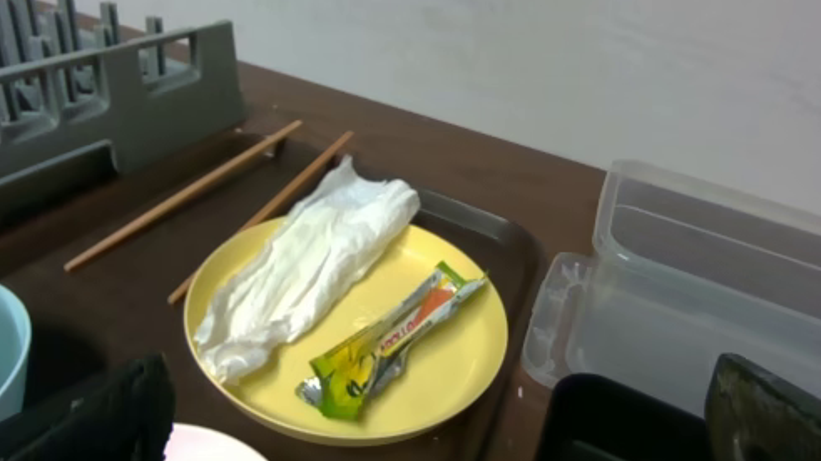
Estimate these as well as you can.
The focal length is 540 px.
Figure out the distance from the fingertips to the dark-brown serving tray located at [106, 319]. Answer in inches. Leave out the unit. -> 10.8
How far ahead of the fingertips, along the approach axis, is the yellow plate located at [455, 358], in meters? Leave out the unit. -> 0.179
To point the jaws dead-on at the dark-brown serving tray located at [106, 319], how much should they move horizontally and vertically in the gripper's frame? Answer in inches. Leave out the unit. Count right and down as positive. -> (-7.2, 4.4)
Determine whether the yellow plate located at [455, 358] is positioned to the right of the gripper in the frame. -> yes
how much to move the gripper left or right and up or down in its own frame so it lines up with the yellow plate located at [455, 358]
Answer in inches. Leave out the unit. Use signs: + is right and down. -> (0.5, 5.6)
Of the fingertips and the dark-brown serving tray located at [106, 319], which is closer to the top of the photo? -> the dark-brown serving tray located at [106, 319]
